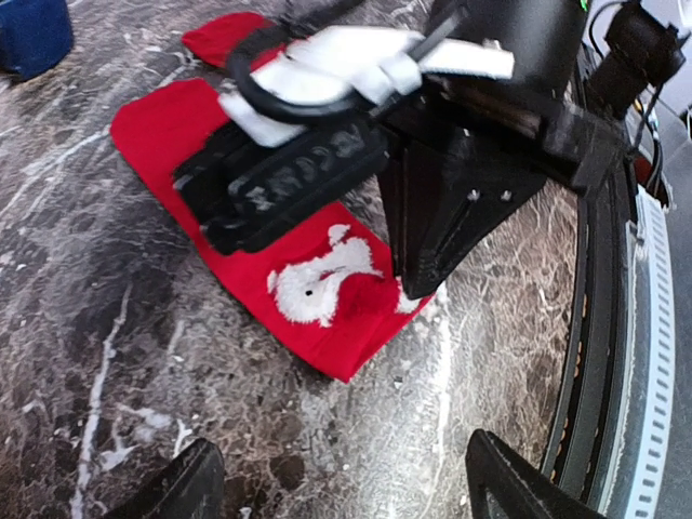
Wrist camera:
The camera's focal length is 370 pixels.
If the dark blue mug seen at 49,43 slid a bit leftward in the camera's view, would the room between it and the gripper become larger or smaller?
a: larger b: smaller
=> a
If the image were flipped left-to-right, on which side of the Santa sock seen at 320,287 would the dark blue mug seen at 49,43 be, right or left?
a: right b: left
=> a
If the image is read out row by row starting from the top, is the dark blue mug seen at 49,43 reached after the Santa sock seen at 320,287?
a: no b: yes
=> a
